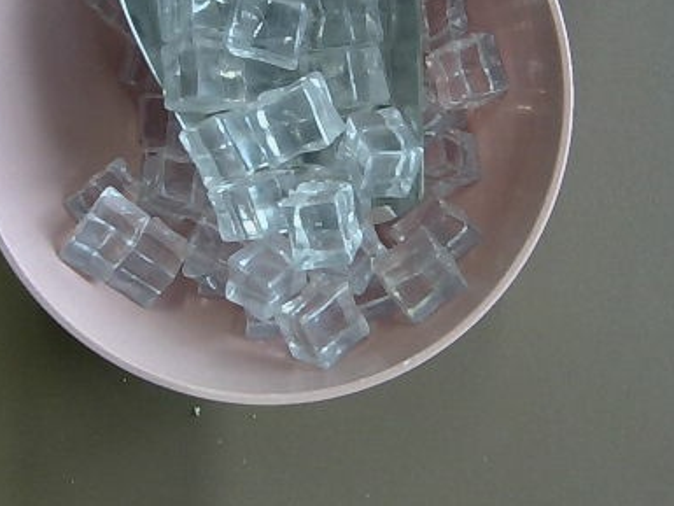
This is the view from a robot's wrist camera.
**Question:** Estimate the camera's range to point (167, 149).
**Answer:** About 30.1 centimeters

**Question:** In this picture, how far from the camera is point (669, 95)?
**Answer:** About 36.1 centimeters

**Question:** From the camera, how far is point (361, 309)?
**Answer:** About 29.2 centimeters

